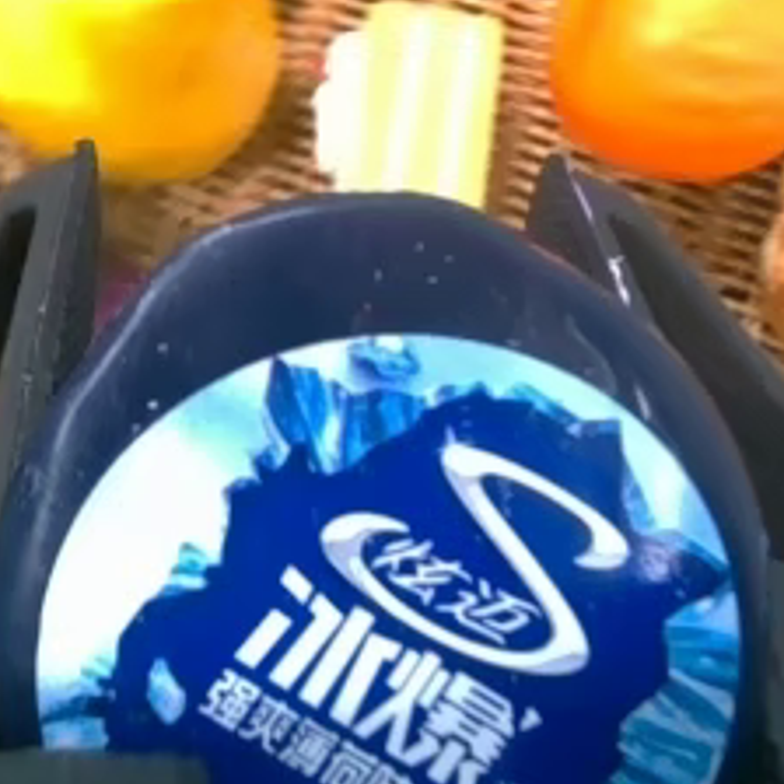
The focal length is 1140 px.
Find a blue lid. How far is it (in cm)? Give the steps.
Pixel: (379, 554)
Edge pixels: (4, 518), (760, 532)
Size in pixels = sqrt((760 - 4)^2 + (532 - 518)^2) = 756 px
Physical size ≈ 4.4 cm
Depth = focal length * physical size / size in pixels = 1140 * 4.4 / 756 = 6.6 cm
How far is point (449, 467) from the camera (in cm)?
6.3
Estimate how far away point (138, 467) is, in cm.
6.4
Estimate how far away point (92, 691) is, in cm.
6.4
